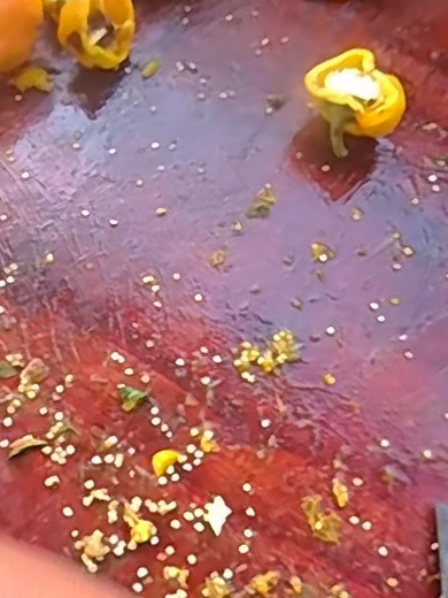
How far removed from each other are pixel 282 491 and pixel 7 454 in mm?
154

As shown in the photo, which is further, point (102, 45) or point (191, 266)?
point (102, 45)

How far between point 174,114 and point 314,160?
0.106 metres

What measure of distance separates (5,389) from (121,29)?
27.8cm

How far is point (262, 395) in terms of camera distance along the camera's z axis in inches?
15.35

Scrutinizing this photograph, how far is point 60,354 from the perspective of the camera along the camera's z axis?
387 millimetres

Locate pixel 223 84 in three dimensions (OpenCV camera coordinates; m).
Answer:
(-0.001, -0.158, 0.507)

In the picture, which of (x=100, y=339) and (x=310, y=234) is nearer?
(x=100, y=339)

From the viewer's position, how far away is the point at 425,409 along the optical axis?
39.7 cm

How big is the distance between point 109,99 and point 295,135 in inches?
5.39

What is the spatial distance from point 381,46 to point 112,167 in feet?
0.781

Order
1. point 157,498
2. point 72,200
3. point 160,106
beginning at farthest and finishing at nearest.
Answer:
1. point 160,106
2. point 72,200
3. point 157,498

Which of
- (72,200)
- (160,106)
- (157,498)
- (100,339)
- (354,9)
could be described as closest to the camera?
(157,498)

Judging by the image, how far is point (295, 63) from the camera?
20.55 inches

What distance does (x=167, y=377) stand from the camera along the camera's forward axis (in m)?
0.387

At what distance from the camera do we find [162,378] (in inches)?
15.21

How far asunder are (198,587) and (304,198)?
0.262 m

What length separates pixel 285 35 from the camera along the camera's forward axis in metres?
0.538

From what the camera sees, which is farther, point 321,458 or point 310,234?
point 310,234

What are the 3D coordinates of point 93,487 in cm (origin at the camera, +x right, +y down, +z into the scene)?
(-7.1, 10.3, 35.2)

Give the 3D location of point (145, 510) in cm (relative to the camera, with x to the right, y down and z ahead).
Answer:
(-4.2, 11.4, 34.9)

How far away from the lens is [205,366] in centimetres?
39.4

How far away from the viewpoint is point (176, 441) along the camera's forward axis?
0.370m
